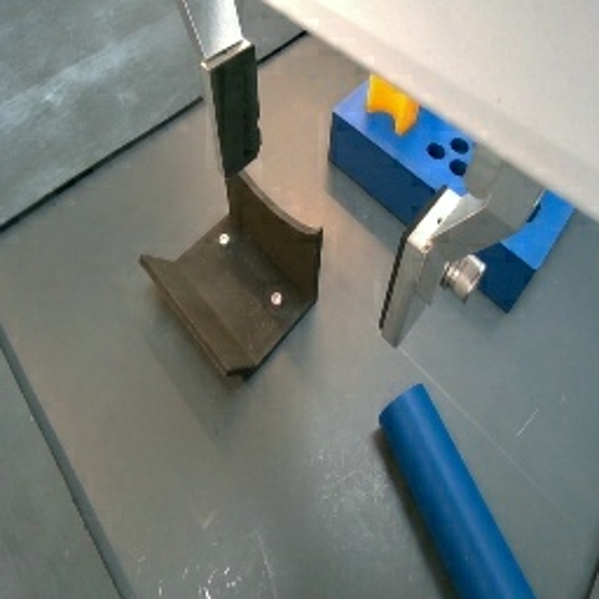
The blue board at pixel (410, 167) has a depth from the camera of 351 mm.
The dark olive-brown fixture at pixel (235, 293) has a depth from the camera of 338 mm.
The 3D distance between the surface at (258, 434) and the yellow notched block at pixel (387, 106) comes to 282 mm.
